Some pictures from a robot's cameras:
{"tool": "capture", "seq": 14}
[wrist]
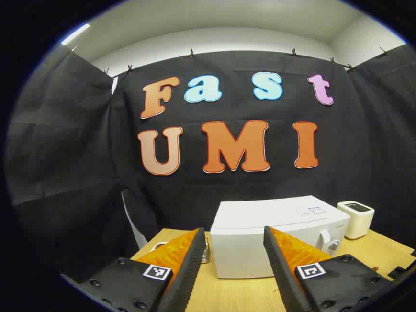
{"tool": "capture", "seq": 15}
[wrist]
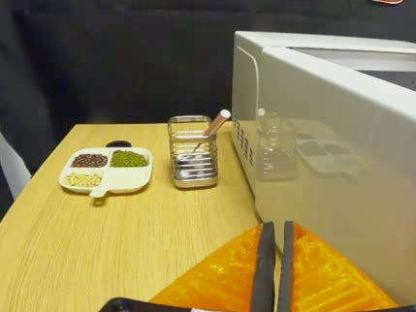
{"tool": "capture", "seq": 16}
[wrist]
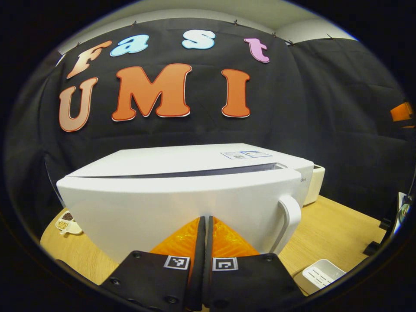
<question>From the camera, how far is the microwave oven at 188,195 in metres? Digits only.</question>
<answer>0.122</answer>
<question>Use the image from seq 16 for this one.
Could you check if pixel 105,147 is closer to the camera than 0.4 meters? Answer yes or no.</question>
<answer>No</answer>
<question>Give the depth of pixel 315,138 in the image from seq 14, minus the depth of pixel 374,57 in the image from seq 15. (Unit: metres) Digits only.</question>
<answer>0.420</answer>
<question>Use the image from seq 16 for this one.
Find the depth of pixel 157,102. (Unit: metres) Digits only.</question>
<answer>0.547</answer>
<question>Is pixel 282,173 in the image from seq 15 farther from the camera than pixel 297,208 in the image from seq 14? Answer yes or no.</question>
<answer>No</answer>
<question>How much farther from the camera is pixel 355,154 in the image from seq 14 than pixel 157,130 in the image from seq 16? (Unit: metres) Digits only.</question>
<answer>0.099</answer>
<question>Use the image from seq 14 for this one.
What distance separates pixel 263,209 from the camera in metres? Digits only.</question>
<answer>0.459</answer>
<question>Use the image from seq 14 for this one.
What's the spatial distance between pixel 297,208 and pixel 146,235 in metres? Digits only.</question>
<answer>1.053</answer>
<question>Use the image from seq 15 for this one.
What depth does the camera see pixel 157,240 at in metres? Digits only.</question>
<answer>0.389</answer>
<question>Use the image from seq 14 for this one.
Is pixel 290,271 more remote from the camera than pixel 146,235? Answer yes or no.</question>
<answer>No</answer>
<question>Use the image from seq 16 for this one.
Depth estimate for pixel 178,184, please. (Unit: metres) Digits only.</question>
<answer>0.126</answer>
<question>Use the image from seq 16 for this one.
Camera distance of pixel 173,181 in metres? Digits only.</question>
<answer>0.130</answer>
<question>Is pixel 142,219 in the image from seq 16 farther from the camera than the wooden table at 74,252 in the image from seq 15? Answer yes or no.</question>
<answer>No</answer>
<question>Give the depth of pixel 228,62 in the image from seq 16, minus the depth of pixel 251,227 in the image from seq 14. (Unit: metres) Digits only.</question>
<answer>0.266</answer>
